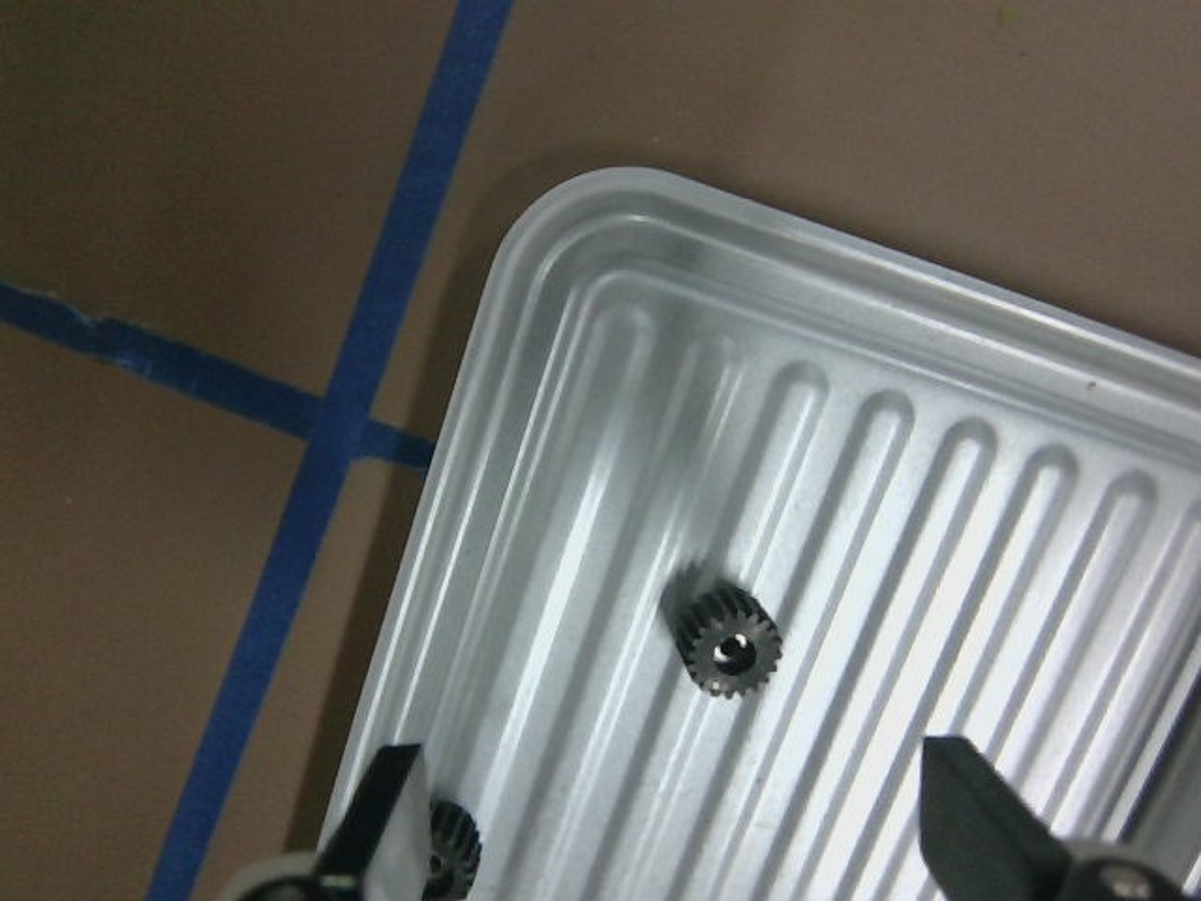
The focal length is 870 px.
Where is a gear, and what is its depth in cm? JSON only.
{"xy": [727, 639], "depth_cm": 19.2}
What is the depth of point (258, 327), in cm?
18.3
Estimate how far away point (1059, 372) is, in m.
0.191
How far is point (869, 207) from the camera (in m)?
0.184
